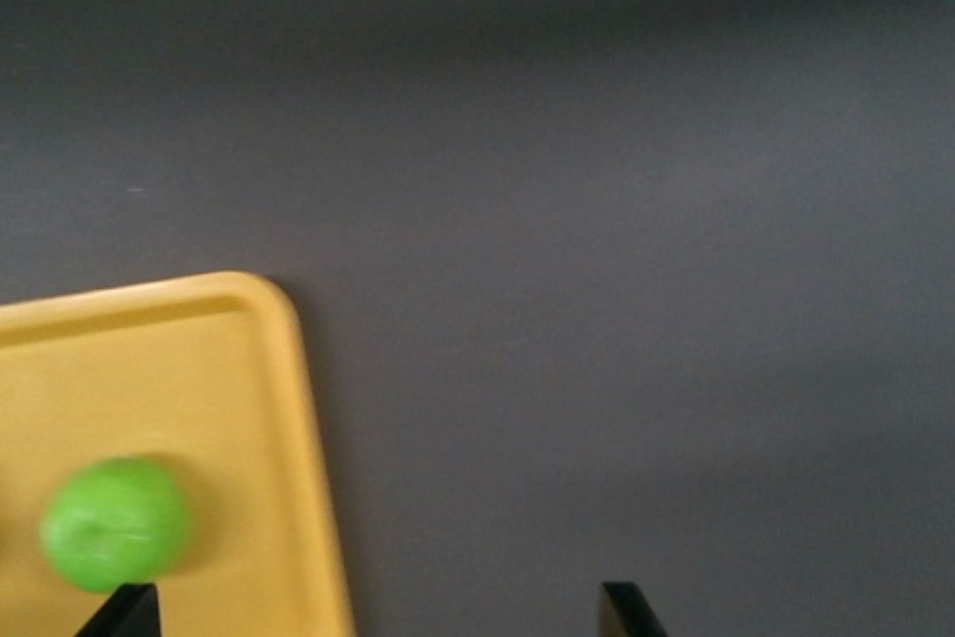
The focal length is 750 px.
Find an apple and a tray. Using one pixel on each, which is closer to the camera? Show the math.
Apple: at (114, 527), depth ≈ 40.4 cm
Tray: at (180, 371), depth ≈ 45.6 cm
Comparison: 40.4 < 45.6
Closer to the camera: apple
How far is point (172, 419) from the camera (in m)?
0.458
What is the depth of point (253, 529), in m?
0.465
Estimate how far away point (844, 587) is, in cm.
49.1
